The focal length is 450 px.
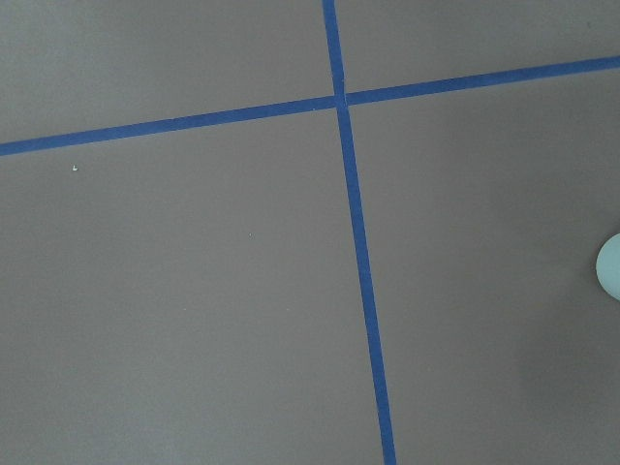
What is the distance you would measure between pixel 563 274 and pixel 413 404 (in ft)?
0.527

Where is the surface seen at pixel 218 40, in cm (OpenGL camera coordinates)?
(-7.4, 15.7, -36.2)

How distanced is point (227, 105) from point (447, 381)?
0.287 meters

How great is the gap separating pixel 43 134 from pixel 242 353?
0.244m

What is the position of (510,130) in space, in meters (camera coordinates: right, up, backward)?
(0.160, 0.083, -0.359)

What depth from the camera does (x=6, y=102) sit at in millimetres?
369

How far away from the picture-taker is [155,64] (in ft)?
1.195

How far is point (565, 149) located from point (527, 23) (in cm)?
10.4

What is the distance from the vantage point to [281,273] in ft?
1.207

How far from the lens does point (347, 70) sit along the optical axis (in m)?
0.360

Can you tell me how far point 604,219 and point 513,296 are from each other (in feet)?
0.311

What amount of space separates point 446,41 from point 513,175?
0.395ft

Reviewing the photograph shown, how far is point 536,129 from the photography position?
358 mm

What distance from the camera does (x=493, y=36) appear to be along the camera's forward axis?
1.169 feet

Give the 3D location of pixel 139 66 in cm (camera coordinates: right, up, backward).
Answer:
(-13.8, 13.7, -36.5)

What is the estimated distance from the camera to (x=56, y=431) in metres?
0.378

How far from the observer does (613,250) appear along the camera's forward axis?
0.343 metres

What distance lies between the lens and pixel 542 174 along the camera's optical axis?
36.0 cm
